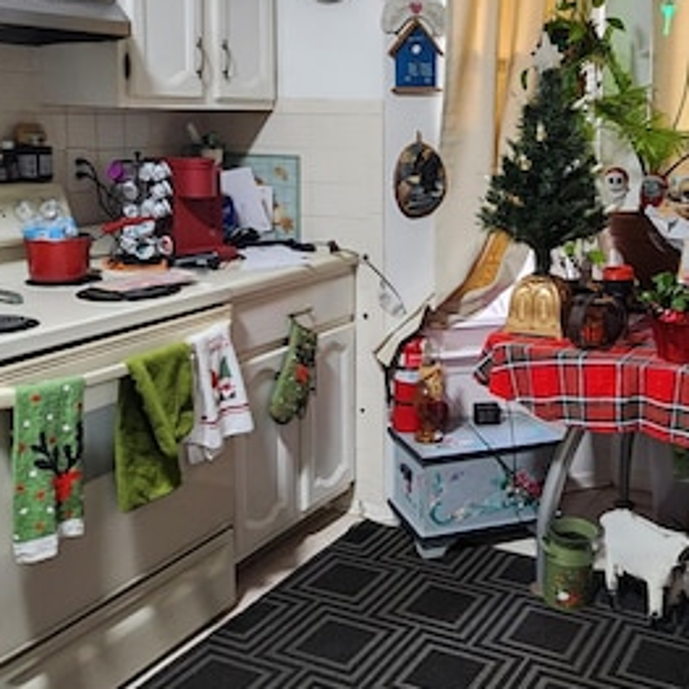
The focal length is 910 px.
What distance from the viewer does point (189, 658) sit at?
2364 millimetres

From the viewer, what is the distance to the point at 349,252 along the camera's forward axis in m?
2.88

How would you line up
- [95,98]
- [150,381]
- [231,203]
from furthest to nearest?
[231,203] > [95,98] > [150,381]

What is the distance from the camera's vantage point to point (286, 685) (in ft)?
7.33

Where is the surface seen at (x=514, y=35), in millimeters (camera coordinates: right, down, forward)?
(562, -1020, 2872)

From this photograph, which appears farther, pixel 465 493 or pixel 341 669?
pixel 465 493

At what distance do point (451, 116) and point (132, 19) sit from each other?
3.31 feet

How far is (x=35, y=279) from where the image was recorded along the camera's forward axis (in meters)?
2.39

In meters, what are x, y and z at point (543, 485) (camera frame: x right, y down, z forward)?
(0.60, 0.41, 2.70)

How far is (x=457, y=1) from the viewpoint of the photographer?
2.77 meters

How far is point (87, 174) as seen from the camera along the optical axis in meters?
2.79

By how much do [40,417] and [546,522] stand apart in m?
1.31

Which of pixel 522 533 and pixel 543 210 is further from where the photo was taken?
pixel 522 533

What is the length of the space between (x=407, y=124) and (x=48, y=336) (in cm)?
136

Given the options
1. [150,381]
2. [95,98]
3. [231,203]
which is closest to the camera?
[150,381]

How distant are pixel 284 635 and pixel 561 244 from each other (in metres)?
1.25

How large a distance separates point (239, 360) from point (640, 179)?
123 cm

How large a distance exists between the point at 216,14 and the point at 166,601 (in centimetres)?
162

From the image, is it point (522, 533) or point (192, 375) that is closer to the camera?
point (192, 375)

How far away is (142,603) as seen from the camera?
2.28 m

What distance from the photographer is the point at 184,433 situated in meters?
2.21

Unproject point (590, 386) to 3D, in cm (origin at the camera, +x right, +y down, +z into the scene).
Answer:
(58, 9, 210)

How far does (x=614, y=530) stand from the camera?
2.40 meters
